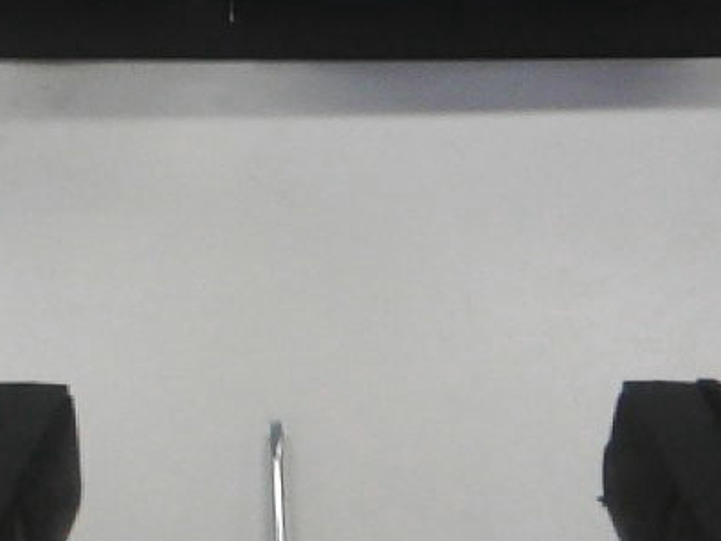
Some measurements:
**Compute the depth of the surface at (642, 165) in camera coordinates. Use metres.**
The camera is separated from the surface at (642, 165) by 0.592 m.

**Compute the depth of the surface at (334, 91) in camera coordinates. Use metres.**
The camera is separated from the surface at (334, 91) by 0.636 m.

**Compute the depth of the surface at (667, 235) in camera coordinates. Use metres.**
The camera is separated from the surface at (667, 235) by 0.558 m.

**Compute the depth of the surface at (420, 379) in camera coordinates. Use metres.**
The camera is separated from the surface at (420, 379) by 0.498 m.

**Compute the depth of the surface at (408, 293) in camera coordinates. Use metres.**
The camera is separated from the surface at (408, 293) by 0.531 m.

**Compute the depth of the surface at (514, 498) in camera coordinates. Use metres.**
The camera is separated from the surface at (514, 498) by 0.459 m.

